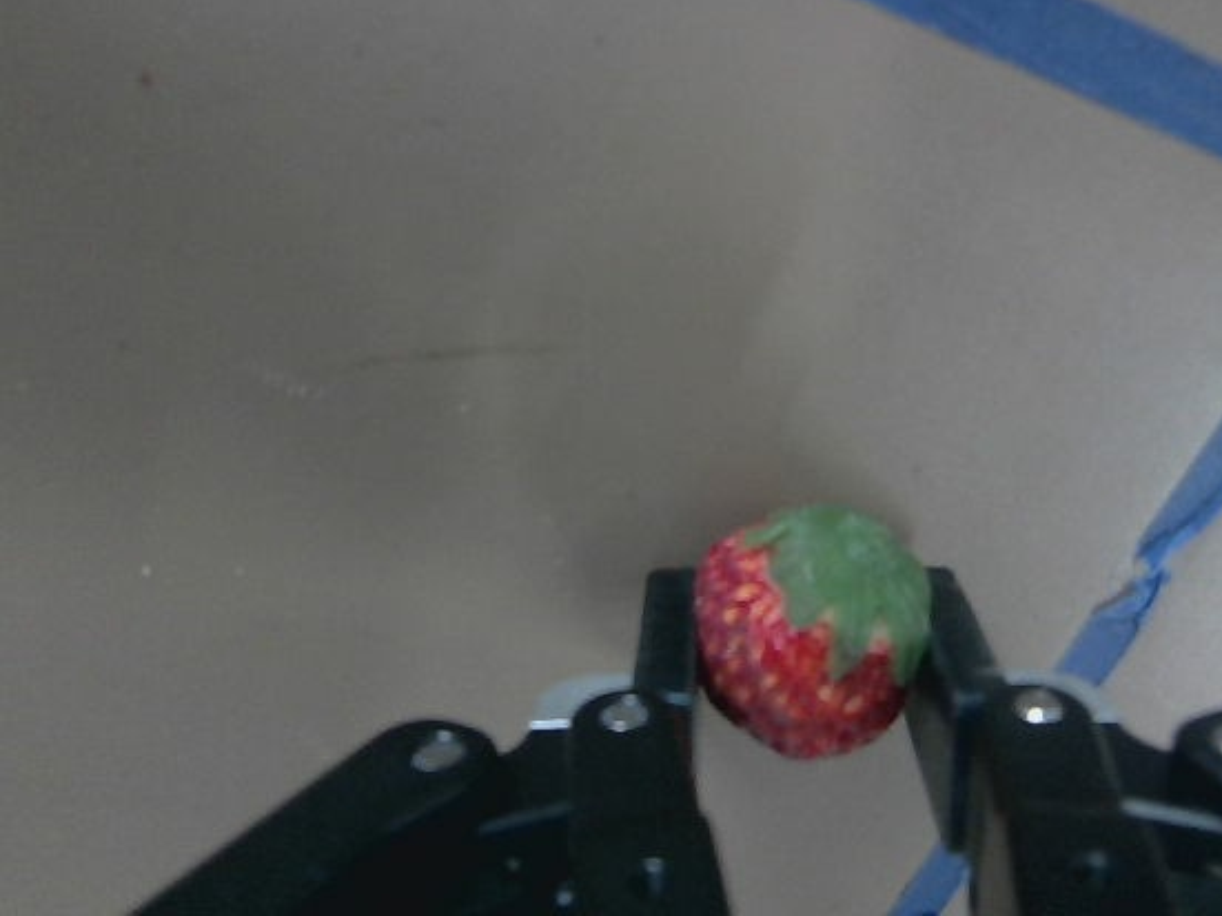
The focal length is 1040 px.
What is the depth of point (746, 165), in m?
0.12
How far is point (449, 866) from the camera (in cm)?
10.0
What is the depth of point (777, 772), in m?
0.17
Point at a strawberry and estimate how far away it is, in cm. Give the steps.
Location: (810, 599)
Edges: (811, 506), (811, 757)
Size in pixels = 757 − 506 = 251 px
Actual size ≈ 3.2 cm
Depth = focal length × actual size / size in pixels = 1040 × 3.2 / 251 = 13.3 cm
